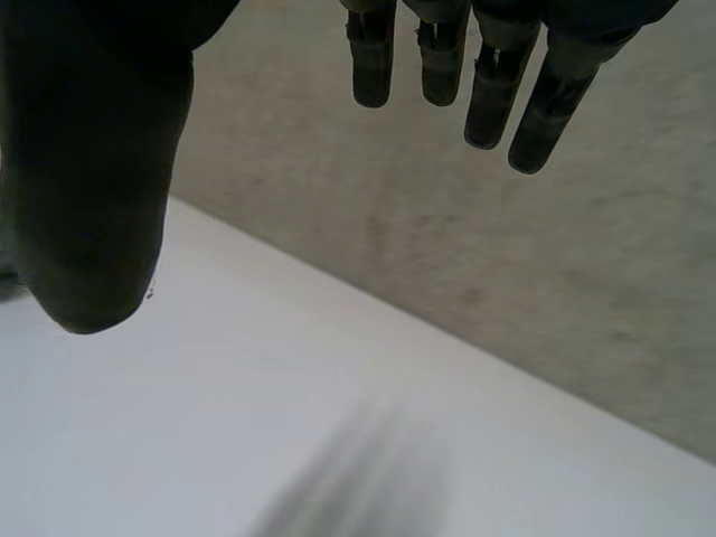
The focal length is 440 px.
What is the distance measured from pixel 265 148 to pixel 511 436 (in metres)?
0.59

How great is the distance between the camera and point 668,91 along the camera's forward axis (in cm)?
53.1

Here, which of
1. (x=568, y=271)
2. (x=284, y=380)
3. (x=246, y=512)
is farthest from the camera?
(x=568, y=271)

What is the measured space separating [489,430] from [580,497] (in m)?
0.10

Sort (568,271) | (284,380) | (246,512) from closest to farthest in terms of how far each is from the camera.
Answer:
(246,512) < (284,380) < (568,271)

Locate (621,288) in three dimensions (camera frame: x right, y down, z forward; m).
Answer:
(0.358, 0.031, 0.585)

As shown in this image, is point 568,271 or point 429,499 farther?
point 568,271

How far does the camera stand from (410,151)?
2.201 feet

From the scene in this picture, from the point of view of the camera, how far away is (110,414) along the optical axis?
348 mm

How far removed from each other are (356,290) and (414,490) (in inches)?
15.01

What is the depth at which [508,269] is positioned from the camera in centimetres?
64.0

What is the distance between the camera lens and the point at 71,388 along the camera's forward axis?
357 mm

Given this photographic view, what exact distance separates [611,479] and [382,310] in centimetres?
35.7

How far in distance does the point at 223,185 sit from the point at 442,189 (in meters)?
0.41

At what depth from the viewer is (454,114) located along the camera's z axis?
63.6cm

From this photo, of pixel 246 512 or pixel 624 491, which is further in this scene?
pixel 624 491

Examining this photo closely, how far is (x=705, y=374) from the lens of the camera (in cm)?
56.2

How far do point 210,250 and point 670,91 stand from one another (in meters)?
0.66

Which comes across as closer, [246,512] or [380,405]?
[246,512]

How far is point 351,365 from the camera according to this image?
0.52 meters

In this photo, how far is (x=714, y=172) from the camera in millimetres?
526

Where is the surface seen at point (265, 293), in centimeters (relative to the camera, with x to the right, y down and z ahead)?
(-12.2, 4.0, 60.9)

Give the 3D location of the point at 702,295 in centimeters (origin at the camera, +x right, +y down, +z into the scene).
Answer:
(43.9, 3.9, 55.1)
